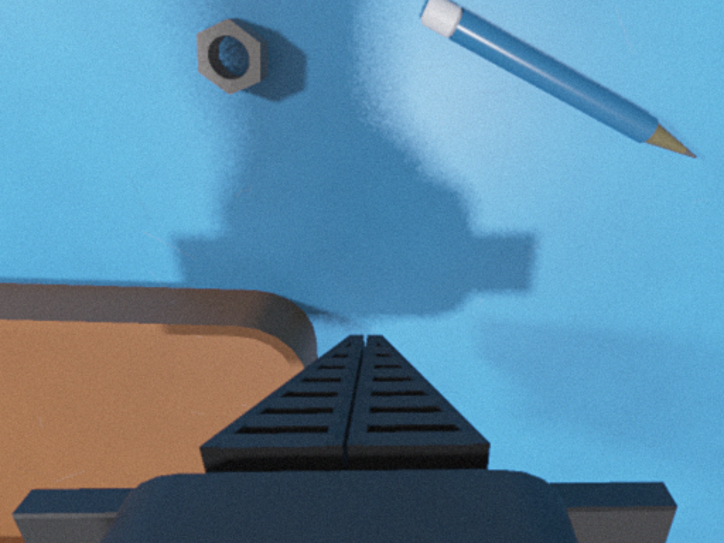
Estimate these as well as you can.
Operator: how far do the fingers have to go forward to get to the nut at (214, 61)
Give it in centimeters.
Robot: 2.4 centimeters
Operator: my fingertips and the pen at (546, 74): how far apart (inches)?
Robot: 3.6 inches
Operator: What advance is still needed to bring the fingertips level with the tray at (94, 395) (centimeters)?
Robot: 3.2 centimeters
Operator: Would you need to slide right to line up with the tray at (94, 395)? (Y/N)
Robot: N
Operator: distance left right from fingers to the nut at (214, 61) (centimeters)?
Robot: left by 4.0 centimeters
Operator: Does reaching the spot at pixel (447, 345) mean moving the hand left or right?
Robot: right
